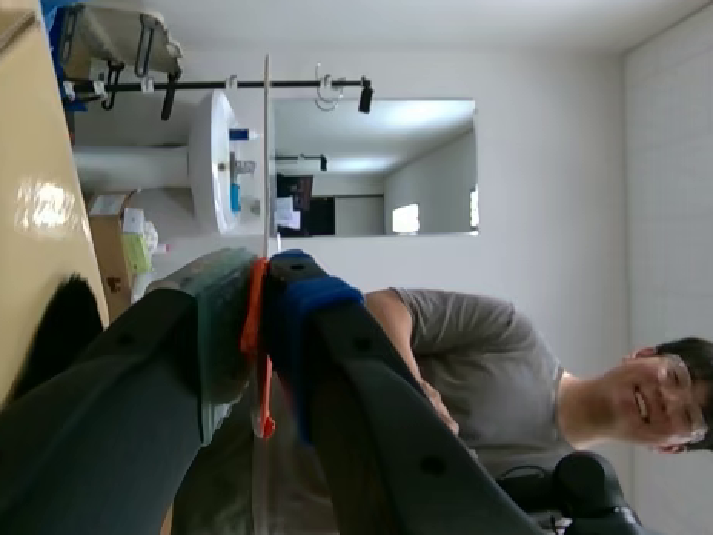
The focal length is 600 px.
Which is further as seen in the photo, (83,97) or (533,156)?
(533,156)

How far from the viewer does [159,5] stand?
2077 millimetres

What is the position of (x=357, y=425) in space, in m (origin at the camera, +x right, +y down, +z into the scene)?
(0.000, 0.020, 0.076)

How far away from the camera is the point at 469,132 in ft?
8.793

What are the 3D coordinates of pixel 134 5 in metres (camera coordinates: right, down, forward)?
(-0.789, -0.932, 2.057)

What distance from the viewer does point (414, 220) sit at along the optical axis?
3173 millimetres

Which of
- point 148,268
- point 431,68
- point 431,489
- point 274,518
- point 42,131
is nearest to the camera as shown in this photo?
point 431,489

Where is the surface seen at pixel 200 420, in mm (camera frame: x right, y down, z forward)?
(-27, 27, 104)

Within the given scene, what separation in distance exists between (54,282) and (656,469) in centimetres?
288.0

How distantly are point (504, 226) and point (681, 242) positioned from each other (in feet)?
2.218

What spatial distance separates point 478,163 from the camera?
103.98 inches

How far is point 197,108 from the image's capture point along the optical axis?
227.6cm

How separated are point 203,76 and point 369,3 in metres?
0.787

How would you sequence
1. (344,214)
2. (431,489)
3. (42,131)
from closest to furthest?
(431,489)
(42,131)
(344,214)

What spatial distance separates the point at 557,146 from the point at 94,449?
2.795 meters

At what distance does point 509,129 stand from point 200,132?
4.334 feet

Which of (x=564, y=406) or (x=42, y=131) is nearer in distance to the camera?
(x=42, y=131)

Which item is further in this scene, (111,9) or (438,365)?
(111,9)

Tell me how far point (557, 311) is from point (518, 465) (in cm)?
176.8

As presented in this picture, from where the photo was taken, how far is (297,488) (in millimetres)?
1003

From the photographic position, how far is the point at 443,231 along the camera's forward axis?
2950mm

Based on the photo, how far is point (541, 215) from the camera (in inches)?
105.10

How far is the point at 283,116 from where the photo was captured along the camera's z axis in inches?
107.84
